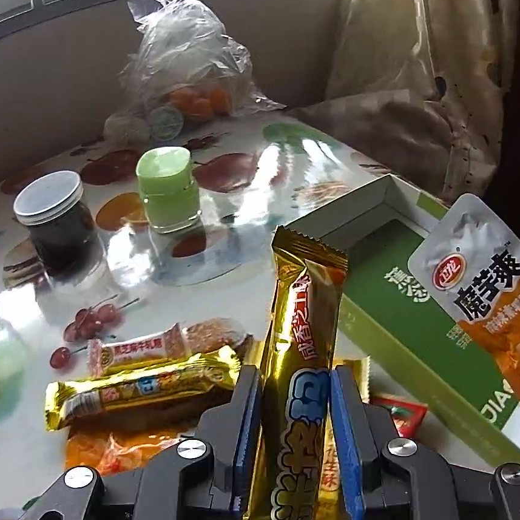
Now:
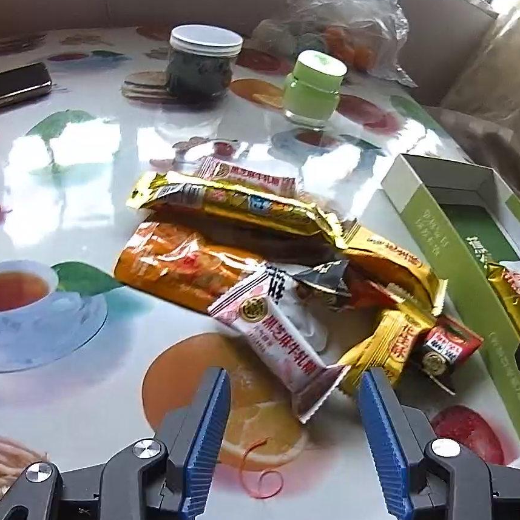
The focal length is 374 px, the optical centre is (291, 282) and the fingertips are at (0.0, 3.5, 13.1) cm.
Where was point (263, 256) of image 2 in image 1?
[176, 427]
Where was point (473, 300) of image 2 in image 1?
[405, 370]
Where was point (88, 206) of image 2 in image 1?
[23, 436]
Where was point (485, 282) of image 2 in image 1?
[408, 347]
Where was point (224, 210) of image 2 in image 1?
[122, 404]
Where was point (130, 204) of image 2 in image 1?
[49, 427]
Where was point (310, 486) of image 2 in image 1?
out of view
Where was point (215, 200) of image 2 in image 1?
[110, 399]
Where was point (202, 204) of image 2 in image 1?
[101, 407]
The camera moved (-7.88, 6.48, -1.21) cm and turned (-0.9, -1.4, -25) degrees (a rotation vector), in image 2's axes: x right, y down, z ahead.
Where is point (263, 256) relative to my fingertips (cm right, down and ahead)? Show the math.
In image 1: (176, 427)
Lens distortion: too large to triangulate
Depth ≈ 22.5 cm
Right of the camera = (x - centre x) * depth / focal length = (263 - 291) * 22.5 / 374 = -1.7 cm
Down from the camera = (y - centre y) * depth / focal length = (256 - 282) * 22.5 / 374 = -1.6 cm
From the fingertips = (right, down, depth) - fingertips = (-1.7, -1.6, 22.5) - (0.0, 3.5, 13.1) = (-1.7, -5.1, 9.4) cm
Between the fingers? no
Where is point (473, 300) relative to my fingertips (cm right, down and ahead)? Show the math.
In image 1: (405, 370)
Lens distortion: too large to triangulate
Depth ≈ 23.7 cm
Right of the camera ≈ 12.7 cm
Down from the camera ≈ 1.3 cm
From the fingertips = (right, down, depth) - fingertips = (12.7, 1.3, 23.7) - (0.0, 3.5, 13.1) = (12.7, -2.2, 10.6) cm
Between the fingers? no
